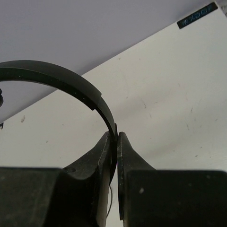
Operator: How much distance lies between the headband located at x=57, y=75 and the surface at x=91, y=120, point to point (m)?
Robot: 0.494 metres
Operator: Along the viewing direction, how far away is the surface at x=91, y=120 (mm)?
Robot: 605 millimetres
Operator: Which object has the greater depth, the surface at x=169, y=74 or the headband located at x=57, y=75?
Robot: the surface at x=169, y=74
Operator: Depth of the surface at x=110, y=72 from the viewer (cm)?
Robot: 63.2 centimetres
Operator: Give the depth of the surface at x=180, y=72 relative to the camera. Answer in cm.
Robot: 48.6 centimetres
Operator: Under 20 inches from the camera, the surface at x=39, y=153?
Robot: no
